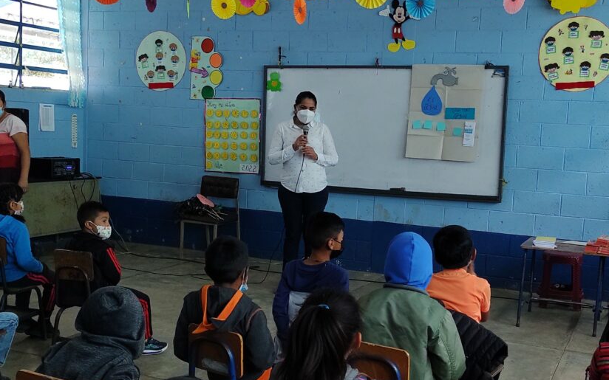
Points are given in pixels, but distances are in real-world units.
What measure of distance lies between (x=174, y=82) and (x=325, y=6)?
177cm

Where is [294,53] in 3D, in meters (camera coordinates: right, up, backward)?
(-0.09, 1.27, -6.42)

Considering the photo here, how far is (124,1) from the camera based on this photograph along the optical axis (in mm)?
7260

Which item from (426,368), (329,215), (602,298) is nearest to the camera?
(426,368)

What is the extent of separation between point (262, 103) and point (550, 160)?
2.69 metres

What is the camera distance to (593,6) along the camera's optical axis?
528 centimetres

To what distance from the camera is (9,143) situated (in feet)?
19.2

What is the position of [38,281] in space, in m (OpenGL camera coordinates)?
(-1.57, -0.54, -4.07)

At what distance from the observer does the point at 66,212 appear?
267 inches

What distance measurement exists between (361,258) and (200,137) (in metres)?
2.06

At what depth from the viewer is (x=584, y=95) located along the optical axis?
5.36m

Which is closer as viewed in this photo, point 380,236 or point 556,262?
point 556,262

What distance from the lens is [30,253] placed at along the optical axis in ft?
13.2

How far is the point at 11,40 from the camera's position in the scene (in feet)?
22.0

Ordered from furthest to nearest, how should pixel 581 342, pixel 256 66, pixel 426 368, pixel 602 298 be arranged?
pixel 256 66, pixel 602 298, pixel 581 342, pixel 426 368

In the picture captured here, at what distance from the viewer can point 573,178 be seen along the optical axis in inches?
215

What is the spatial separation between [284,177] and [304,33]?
66.7 inches

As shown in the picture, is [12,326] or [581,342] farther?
[581,342]

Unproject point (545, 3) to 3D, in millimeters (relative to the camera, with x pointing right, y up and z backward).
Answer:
(1918, 1486, -5430)

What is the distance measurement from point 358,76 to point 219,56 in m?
1.49

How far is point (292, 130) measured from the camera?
5404 mm

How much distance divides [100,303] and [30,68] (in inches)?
221
